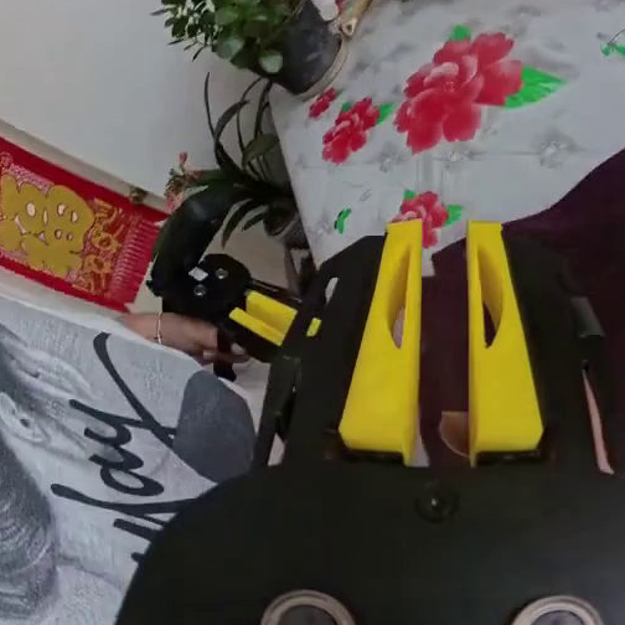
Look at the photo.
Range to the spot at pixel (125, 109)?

0.982m

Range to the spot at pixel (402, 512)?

0.050m

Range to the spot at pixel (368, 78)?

0.530m

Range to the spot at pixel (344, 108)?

0.567m

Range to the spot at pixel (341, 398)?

0.074m

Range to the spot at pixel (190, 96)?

0.969m

